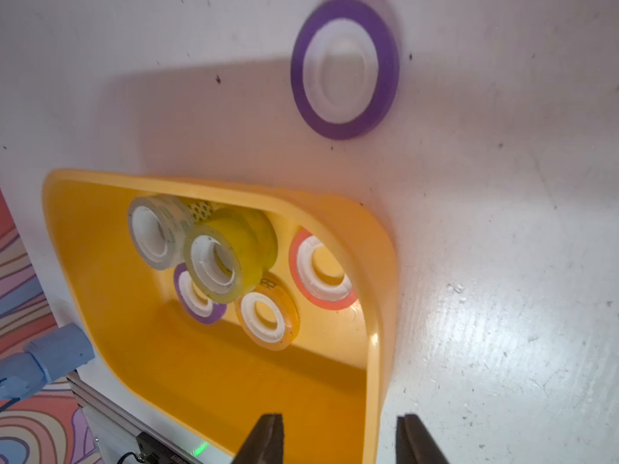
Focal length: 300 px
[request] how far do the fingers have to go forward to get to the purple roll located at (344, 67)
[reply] The gripper's remaining advance to be level with the purple roll located at (344, 67) is 0.108 metres.
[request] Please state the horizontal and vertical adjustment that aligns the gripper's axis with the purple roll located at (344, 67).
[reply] The in-plane displacement from the gripper axis to the purple roll located at (344, 67) amounts to 0.003 metres left and 0.103 metres up.
